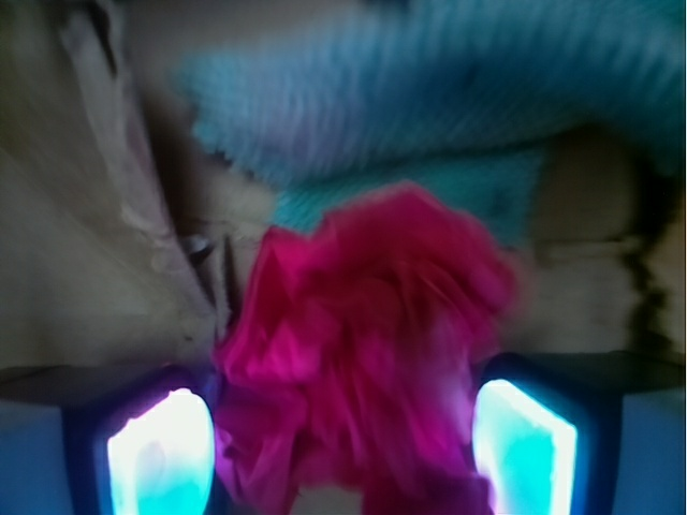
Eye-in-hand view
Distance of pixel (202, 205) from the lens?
Close to 99mm.
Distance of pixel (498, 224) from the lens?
Close to 93mm.
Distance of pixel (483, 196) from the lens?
Close to 93mm.
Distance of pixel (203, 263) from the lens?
Close to 98mm.
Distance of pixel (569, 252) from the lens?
Close to 92mm.
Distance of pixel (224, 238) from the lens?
Close to 98mm.
